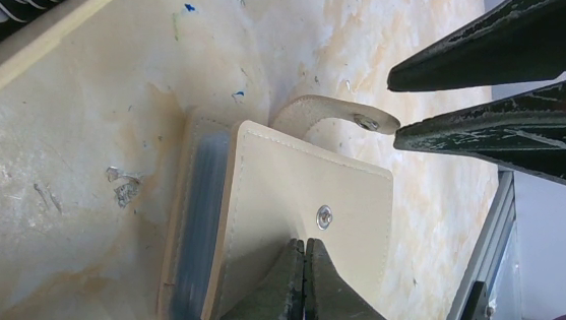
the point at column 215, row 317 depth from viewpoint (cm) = 12
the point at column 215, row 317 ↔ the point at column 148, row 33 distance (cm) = 9
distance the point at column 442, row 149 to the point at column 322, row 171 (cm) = 4
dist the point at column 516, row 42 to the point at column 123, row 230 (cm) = 13
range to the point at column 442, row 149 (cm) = 15
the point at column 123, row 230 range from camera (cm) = 13
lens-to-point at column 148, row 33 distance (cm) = 14
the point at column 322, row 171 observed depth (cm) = 16
